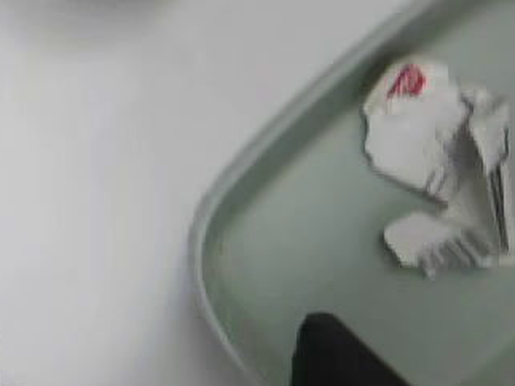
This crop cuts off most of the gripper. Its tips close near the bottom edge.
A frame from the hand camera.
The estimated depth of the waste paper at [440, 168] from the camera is 30.3 cm.
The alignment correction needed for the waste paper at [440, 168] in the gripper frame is 11.5 cm right and 3.6 cm down.
